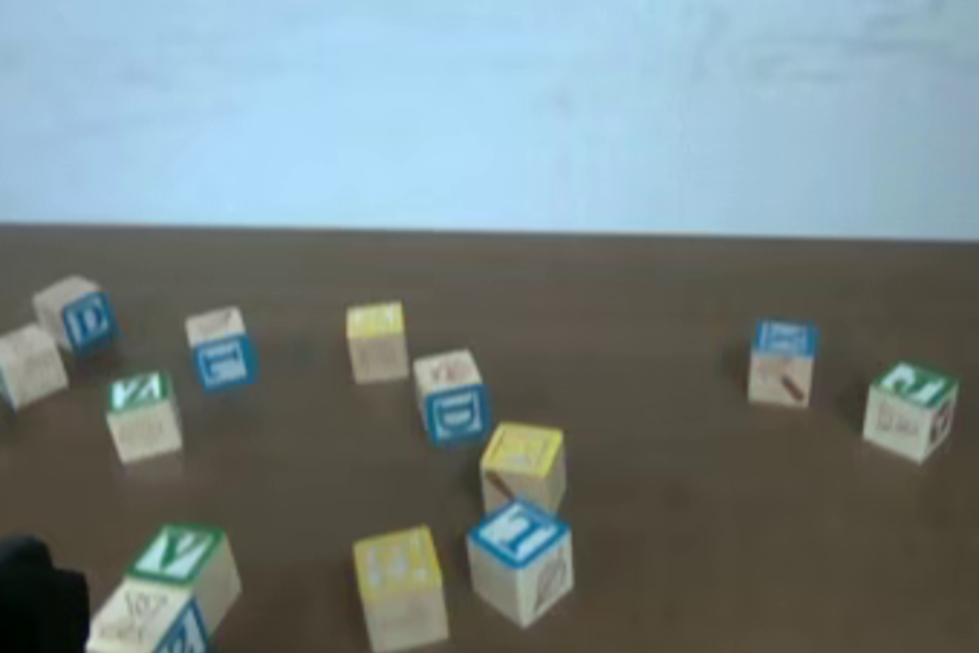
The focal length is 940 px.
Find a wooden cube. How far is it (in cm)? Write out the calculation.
Location: (521, 570)
Edges: (483, 521), (559, 597)
Apparent size = sqrt((559 - 483)^2 + (597 - 521)^2) = 107 px
Actual size ≈ 4.3 cm
Depth = focal length * actual size / apparent size = 940 * 4.3 / 107 = 37.8 cm
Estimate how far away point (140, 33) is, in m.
0.666
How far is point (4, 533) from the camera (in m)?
0.434
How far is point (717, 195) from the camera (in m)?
0.657
